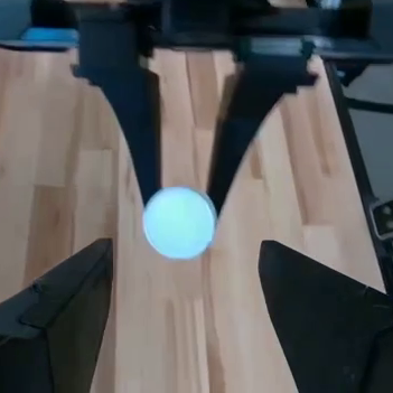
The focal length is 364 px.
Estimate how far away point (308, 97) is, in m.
0.527
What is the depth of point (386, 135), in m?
1.800
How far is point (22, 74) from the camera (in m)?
0.429
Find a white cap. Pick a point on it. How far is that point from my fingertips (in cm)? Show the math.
Where the fingertips would meet: pixel (193, 257), depth ≈ 11.0 cm
White cap: pixel (180, 223), depth ≈ 12.6 cm
Forward = object depth - fingertip depth = 12.6 - 11.0 = 1.6 cm
Right of the fingertips ≈ -0.3 cm
Down from the fingertips ≈ -0.9 cm
Straight-line distance = √(forward² + right² + down²) = √(1.6² + (-0.3)² + (-0.9)²) = 1.9 cm
